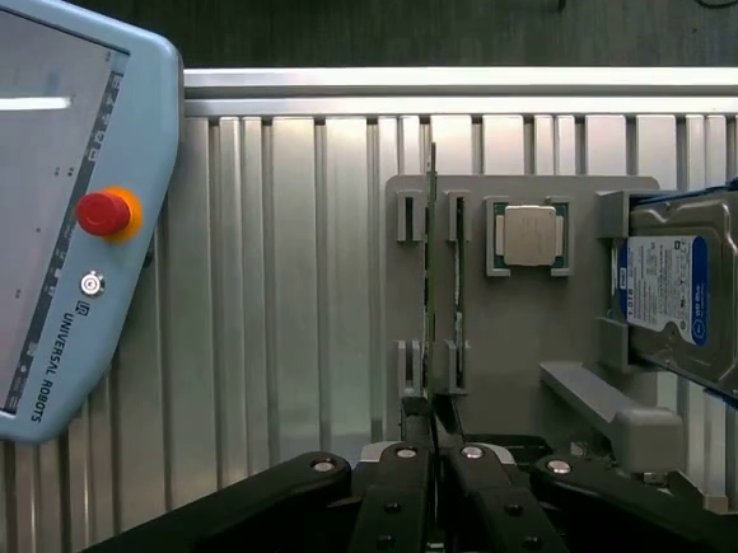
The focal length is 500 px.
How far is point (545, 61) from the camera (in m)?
1.23
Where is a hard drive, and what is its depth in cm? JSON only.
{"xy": [703, 299], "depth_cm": 26.3}
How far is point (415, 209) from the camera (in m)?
0.35
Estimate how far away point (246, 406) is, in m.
0.38
